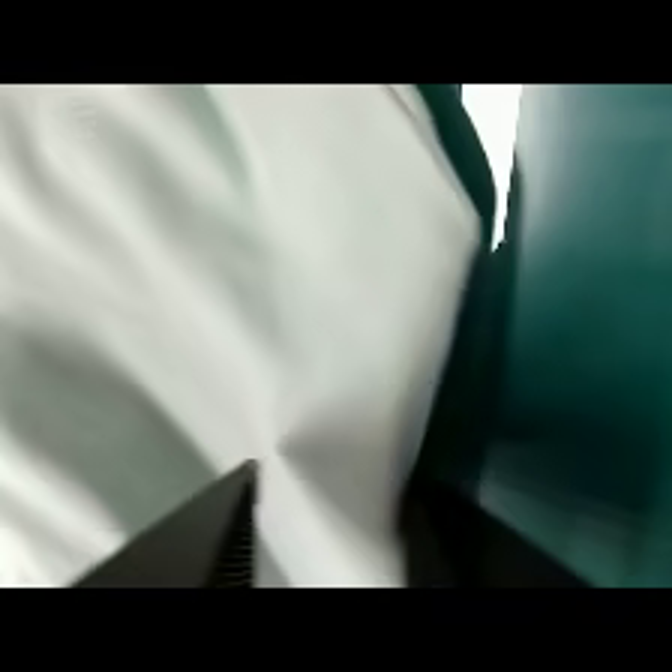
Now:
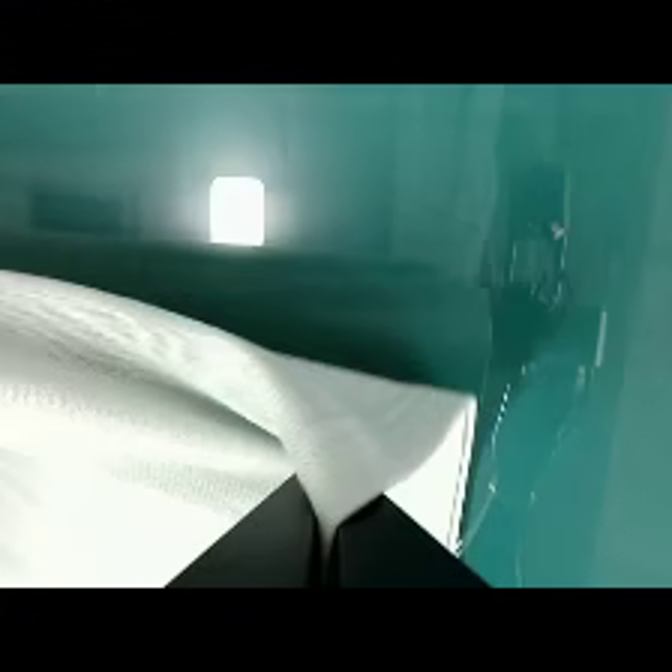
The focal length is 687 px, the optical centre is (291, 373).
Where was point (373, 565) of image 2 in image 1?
on the gripper
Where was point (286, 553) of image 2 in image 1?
on the gripper
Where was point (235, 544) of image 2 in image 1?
on the gripper
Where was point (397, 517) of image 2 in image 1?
on the gripper
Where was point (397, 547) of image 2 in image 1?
on the gripper
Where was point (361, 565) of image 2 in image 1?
on the gripper
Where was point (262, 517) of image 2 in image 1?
on the gripper
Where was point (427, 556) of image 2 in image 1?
on the gripper
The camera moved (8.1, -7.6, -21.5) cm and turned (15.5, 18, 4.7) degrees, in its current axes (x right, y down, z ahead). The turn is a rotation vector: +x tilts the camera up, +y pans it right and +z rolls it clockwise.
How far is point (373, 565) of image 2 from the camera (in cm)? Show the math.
In image 1: it moves with the camera, so can't triangulate
Depth ~ 11.1 cm
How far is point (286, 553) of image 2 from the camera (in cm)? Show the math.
In image 1: it moves with the camera, so can't triangulate
Depth ~ 11.6 cm
